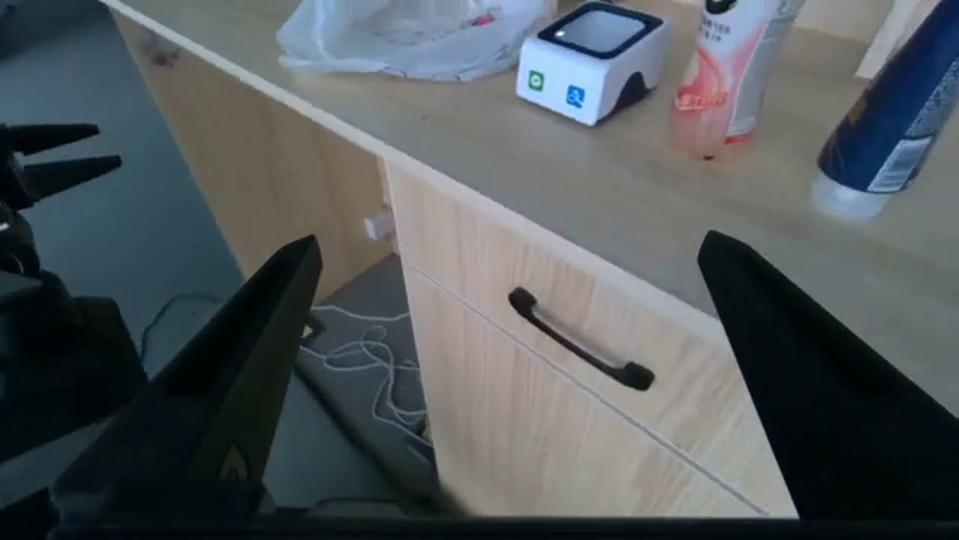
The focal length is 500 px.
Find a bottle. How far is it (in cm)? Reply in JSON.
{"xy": [743, 27], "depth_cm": 32.6}
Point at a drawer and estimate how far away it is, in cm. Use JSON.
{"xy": [541, 455], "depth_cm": 61.9}
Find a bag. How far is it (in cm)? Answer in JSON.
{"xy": [378, 39], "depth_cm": 60.8}
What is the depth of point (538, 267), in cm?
38.2
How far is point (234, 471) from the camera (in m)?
0.08
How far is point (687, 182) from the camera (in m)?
0.39
